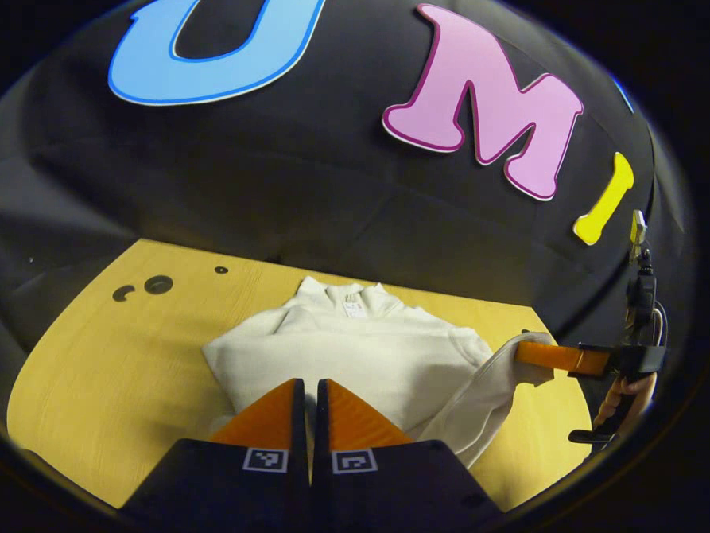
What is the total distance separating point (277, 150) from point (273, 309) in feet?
0.898

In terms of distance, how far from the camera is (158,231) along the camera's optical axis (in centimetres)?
39.0

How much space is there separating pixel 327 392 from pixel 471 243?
411 millimetres

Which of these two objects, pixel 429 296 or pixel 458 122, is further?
pixel 429 296

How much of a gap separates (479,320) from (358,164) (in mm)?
465

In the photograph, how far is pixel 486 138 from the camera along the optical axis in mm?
284

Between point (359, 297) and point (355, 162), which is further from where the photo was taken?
point (359, 297)

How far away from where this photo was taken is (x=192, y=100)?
8.11 inches

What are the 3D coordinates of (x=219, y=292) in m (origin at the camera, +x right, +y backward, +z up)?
(-0.234, -0.393, -0.051)

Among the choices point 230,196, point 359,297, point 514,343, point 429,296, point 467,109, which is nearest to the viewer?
point 514,343

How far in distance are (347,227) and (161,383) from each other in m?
0.382

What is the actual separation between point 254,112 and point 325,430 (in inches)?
14.04

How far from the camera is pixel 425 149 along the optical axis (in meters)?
0.303

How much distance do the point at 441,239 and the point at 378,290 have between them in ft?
0.564

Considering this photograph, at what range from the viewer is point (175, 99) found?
196mm

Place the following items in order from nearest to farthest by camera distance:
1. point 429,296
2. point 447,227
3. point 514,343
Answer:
point 514,343
point 447,227
point 429,296

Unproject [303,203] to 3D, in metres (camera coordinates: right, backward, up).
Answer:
(-0.076, -0.367, 0.109)

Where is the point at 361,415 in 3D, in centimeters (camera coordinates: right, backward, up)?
(0.6, -9.9, -7.7)

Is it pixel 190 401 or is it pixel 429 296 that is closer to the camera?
pixel 190 401

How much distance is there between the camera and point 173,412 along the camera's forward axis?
19.3cm

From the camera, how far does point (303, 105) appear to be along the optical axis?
0.249 metres

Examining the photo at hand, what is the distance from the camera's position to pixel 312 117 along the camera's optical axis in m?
0.263

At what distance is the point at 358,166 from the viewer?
0.323 m
